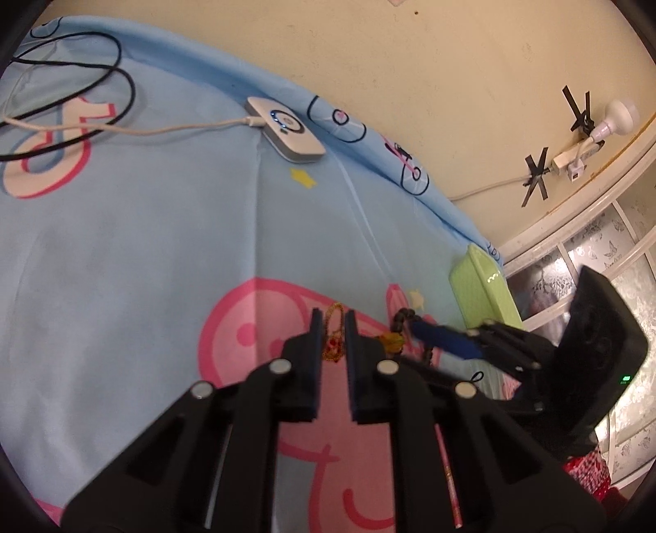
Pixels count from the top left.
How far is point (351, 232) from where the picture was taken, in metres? 0.219 m
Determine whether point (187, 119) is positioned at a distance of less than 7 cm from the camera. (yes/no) no
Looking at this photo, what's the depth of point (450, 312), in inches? 11.0 in
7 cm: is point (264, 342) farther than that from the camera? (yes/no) yes
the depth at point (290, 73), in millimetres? 232 mm
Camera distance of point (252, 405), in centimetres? 6.0 cm
